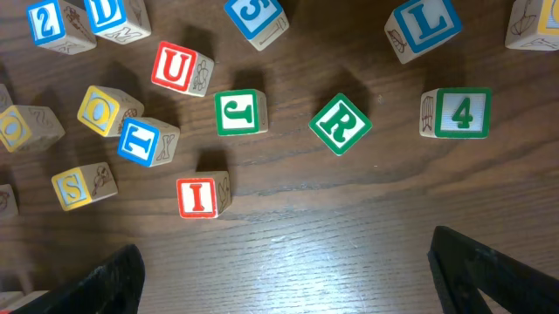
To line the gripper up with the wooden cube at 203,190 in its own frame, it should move 2.1 inches to the left and 1.4 inches down.
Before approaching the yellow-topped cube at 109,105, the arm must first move 5.0 inches to the left and 0.7 inches up.
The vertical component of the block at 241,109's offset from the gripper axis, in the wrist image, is 0.8 inches up.
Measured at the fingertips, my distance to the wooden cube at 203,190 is 4.8 inches.
